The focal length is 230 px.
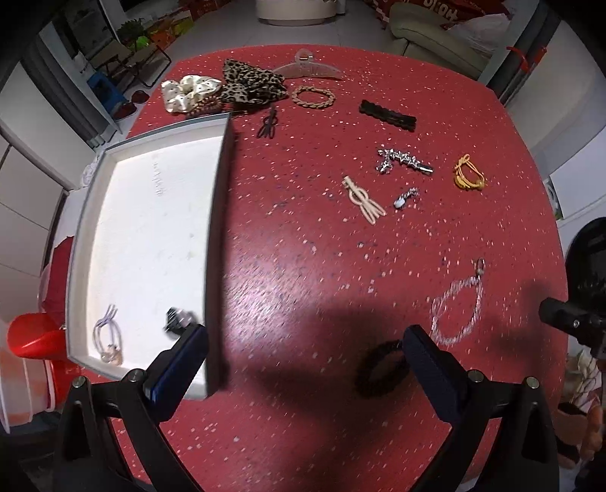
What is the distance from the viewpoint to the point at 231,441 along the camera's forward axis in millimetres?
169

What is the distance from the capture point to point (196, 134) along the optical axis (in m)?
0.239

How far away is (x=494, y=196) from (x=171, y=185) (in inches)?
16.68

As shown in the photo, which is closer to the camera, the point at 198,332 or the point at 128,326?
the point at 198,332

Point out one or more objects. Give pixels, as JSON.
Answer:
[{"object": "beige sofa", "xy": [428, 34]}]

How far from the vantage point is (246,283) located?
209 millimetres

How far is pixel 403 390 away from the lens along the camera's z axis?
0.185m

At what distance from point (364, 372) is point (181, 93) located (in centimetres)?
43.0

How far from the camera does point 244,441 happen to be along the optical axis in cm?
17.0

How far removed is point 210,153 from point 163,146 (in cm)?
8.3

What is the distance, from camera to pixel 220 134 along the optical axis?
0.245 meters

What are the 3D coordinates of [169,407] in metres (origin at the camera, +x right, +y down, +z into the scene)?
(-0.049, 0.054, 0.061)

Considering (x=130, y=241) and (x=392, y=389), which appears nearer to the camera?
(x=392, y=389)

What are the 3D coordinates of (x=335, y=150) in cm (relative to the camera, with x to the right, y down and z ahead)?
(3.5, -12.4, 24.7)

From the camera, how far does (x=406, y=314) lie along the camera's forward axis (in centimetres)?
20.3

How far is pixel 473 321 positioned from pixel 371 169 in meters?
0.206

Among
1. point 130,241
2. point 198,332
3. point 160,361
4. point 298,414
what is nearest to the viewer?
point 160,361

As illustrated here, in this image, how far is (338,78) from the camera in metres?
0.289
